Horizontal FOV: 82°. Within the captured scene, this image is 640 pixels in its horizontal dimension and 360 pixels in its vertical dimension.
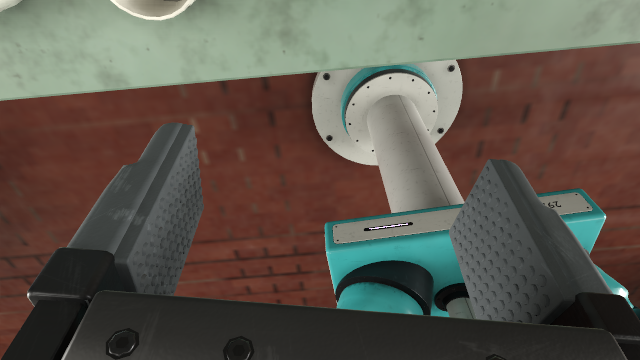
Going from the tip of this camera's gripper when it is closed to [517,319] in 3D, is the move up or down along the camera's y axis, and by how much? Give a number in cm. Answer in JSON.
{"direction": "down", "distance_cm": 3.6}

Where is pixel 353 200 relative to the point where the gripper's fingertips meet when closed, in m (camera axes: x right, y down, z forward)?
(0.146, 0.091, 1.548)

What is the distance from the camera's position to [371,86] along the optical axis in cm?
119.2

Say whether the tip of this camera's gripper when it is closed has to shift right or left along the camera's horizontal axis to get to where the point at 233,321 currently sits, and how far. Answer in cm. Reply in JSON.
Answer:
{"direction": "left", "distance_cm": 2.0}

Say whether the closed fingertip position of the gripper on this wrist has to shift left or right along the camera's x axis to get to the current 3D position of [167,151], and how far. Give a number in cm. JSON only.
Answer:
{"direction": "left", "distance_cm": 4.8}

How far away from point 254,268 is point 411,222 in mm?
1429

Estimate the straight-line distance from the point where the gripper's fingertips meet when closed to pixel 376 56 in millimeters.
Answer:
318

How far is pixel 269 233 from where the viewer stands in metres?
1.791

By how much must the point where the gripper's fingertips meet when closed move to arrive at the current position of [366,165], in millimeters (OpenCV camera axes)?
(190, -63, 1429)

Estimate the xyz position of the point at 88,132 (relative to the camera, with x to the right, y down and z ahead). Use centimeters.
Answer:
(-88.3, -18.1, 141.5)

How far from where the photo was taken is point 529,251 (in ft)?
0.316

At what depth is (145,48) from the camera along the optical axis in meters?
0.397

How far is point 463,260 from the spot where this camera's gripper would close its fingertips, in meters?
0.053

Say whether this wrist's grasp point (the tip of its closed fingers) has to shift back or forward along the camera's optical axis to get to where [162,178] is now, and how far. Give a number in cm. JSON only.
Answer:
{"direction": "back", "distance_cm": 3.6}

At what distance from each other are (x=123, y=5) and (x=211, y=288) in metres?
1.925

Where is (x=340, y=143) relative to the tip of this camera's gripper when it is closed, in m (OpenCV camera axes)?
(0.073, -0.143, 1.302)

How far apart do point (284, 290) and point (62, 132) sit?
1.300 meters

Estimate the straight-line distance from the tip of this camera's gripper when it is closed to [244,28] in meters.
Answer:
0.315

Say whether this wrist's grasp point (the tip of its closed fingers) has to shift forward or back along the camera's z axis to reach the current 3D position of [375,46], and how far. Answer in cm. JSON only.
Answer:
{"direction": "forward", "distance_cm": 27.4}

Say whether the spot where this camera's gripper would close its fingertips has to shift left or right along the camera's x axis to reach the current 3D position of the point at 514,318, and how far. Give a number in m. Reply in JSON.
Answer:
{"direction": "right", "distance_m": 0.047}
